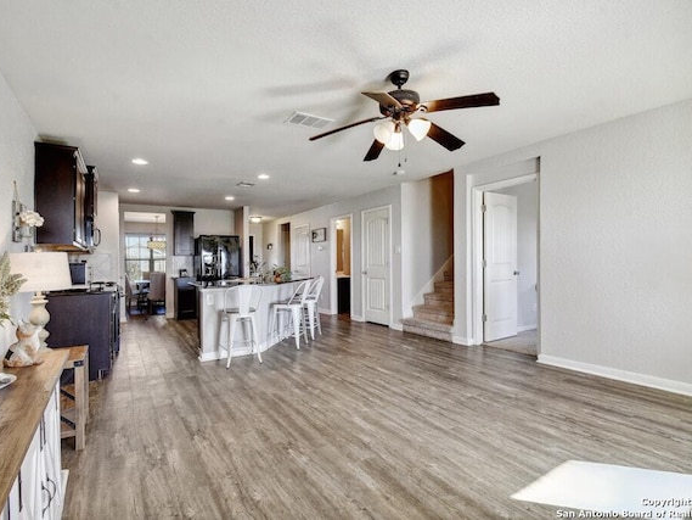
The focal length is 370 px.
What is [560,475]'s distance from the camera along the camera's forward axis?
2122mm

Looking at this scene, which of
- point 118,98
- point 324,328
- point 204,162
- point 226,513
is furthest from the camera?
point 324,328

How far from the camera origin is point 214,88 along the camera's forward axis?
2.73 metres

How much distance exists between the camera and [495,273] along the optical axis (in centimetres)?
528

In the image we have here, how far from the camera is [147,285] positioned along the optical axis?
29.6 ft

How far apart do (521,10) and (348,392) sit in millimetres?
3037

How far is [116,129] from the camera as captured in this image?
11.4 ft

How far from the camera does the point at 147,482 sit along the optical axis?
1.98m

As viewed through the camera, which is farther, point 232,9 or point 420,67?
point 420,67

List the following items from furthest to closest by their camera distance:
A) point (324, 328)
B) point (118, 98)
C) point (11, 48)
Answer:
point (324, 328), point (118, 98), point (11, 48)

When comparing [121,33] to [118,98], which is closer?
[121,33]

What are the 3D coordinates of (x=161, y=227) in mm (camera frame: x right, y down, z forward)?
(-5850, -1038, 11332)

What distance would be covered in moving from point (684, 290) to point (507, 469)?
244 centimetres

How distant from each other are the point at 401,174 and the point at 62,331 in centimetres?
462

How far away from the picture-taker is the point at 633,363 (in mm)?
3567

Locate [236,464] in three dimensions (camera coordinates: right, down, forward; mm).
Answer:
(-661, 1228, 2175)

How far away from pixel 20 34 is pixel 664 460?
4501mm

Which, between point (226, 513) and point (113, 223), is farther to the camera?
point (113, 223)

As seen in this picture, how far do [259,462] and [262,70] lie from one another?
254 centimetres

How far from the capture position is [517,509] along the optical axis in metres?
1.83

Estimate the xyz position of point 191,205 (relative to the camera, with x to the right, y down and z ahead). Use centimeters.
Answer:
(-348, -123, 809)

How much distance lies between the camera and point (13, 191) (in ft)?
8.65

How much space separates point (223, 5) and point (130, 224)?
11.0 metres
